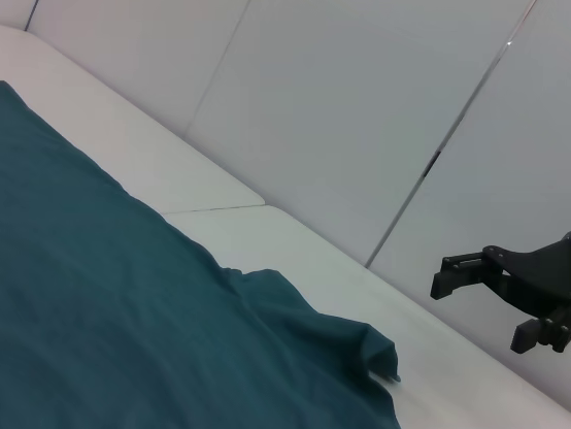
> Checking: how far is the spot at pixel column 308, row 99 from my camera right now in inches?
37.6 inches
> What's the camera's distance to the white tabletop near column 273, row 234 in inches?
33.7 inches
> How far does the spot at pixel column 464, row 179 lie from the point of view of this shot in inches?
34.2 inches
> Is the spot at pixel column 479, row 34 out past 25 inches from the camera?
yes
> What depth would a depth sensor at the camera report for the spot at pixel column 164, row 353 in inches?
18.8 inches
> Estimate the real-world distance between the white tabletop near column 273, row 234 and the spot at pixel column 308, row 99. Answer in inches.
9.1 inches
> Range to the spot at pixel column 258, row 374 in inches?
20.1 inches
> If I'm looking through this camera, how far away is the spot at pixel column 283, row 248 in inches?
32.7 inches
